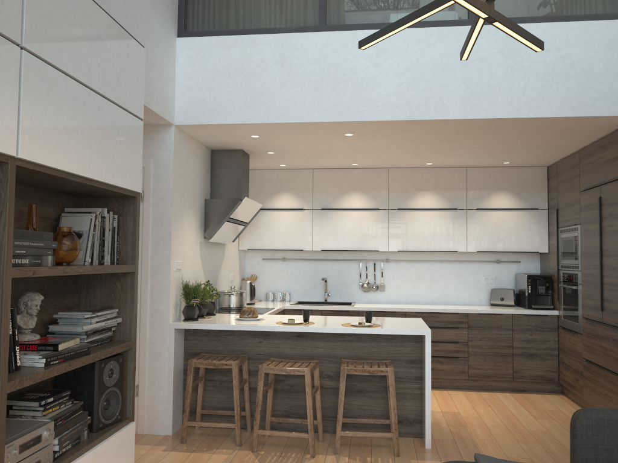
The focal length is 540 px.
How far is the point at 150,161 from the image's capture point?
13.8 feet

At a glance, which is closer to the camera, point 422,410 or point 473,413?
point 422,410

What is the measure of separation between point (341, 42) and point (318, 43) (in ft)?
0.56

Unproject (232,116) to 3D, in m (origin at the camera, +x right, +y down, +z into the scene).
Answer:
(-0.60, -0.90, 4.16)

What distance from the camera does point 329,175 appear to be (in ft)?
20.1

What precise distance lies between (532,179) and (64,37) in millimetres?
5077

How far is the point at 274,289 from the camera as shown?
21.2 ft

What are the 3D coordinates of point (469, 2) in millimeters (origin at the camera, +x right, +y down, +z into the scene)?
(395, -562, 1314)

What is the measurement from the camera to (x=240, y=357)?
13.5 feet

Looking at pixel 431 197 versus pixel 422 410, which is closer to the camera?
pixel 422 410

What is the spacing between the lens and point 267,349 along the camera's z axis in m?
4.25

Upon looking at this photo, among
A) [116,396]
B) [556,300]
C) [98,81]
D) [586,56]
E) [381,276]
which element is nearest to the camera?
[98,81]

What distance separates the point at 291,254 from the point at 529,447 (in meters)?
3.40

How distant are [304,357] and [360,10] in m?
2.74

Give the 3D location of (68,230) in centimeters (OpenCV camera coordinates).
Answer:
(-107, 0, 238)

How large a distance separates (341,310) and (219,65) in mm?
2870

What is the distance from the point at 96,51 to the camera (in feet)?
7.75

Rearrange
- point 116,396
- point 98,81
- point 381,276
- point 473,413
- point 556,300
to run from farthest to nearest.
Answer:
point 381,276, point 556,300, point 473,413, point 116,396, point 98,81

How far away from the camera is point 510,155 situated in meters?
5.30

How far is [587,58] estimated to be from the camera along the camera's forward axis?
12.7 feet

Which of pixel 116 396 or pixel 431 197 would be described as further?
pixel 431 197

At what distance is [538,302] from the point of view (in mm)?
5657

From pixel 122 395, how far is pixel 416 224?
4.03 m
